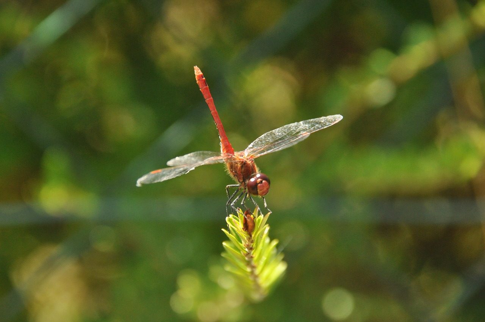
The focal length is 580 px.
range to the dragonfly located at (239, 159) = 16.5 cm
depth of the point at (343, 186) = 21.1 cm
camera-to-point at (384, 86) distance = 20.1 cm
line length the point at (384, 86) to the dragonfly located at (239, 159) = 6.7 cm
camera range to the point at (468, 77) = 22.0 cm
